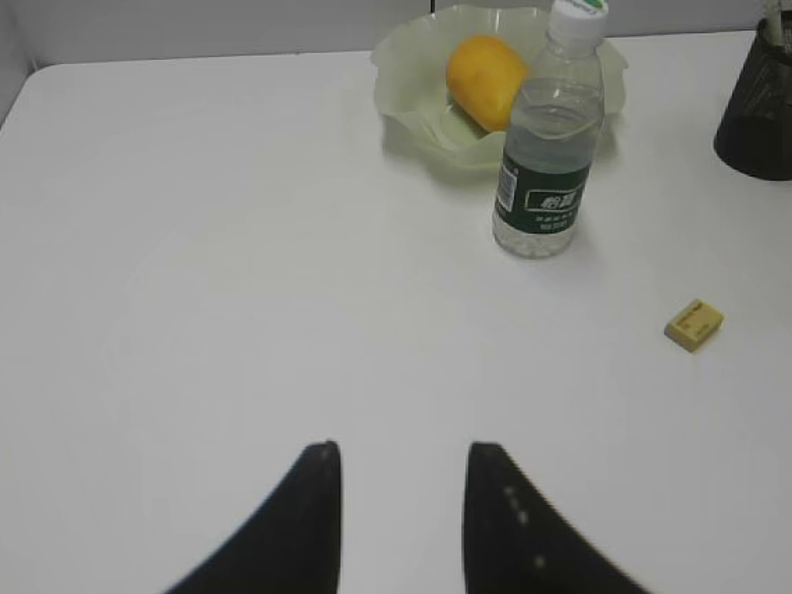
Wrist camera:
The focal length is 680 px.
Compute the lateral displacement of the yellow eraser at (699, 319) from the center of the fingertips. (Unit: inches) 7.7 inches right
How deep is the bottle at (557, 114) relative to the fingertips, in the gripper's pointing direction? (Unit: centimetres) 32.8 centimetres
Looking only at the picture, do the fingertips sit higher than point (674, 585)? yes
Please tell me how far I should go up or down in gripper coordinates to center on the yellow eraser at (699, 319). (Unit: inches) 3.4 inches down
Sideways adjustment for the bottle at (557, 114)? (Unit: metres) 0.098 metres right
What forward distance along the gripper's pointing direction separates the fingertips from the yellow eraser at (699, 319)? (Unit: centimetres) 30.8 centimetres
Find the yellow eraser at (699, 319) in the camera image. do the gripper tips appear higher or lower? lower
